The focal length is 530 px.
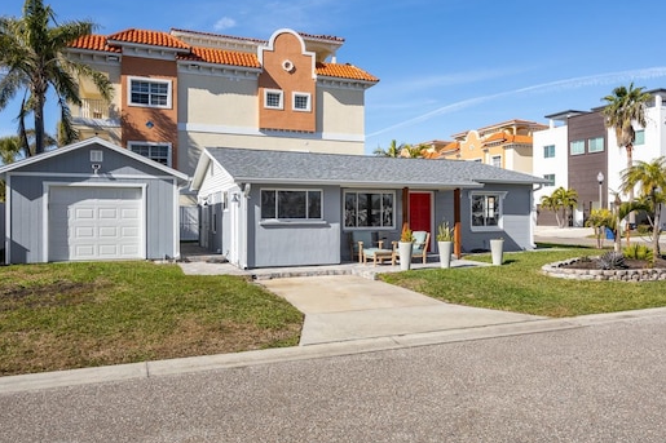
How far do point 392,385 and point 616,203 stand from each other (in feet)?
44.0

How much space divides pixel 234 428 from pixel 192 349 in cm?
272

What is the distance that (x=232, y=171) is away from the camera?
15610 mm

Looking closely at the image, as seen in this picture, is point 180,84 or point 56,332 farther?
point 180,84

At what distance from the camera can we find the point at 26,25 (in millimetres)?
22920

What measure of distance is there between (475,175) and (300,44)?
17546 millimetres

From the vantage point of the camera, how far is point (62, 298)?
10291 mm

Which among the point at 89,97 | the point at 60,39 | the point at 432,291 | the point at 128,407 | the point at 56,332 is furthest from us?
the point at 89,97

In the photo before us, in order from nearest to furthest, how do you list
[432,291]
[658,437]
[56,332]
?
[658,437]
[56,332]
[432,291]

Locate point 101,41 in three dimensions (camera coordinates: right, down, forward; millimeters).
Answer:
(-12601, -9805, 29352)

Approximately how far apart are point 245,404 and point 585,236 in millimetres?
39117

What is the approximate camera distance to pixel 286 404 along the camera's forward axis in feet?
16.6

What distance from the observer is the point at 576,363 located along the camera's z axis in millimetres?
6304

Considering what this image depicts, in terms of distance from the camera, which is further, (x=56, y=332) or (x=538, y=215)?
(x=538, y=215)

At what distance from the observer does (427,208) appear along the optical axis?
760 inches

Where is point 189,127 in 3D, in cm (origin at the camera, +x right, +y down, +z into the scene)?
(-822, -542, 3078)

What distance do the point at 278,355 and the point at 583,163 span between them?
50816 mm

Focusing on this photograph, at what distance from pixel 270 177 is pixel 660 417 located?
12295mm

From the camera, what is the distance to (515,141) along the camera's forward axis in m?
56.6

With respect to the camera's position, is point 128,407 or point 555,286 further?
point 555,286

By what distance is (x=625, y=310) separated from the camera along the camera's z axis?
953cm

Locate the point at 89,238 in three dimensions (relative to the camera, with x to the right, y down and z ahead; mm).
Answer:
(-7744, 533, 17241)

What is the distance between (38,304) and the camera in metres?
9.76
